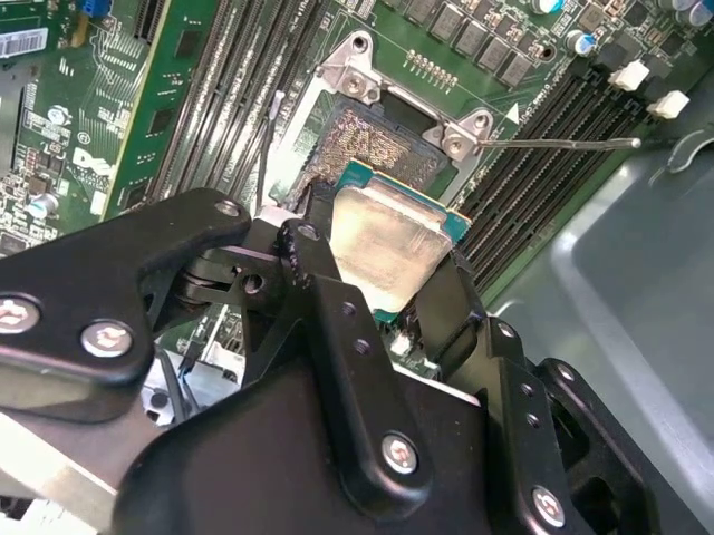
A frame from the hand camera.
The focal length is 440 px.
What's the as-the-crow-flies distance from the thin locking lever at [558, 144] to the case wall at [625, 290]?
66 millimetres
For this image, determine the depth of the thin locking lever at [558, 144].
133 millimetres
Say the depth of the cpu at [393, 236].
144 millimetres
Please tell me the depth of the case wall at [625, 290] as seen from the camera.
162 millimetres
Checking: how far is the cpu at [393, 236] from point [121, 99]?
123 millimetres
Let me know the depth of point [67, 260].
68 millimetres
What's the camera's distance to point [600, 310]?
167 millimetres
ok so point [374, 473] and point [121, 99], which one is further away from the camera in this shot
Point [121, 99]
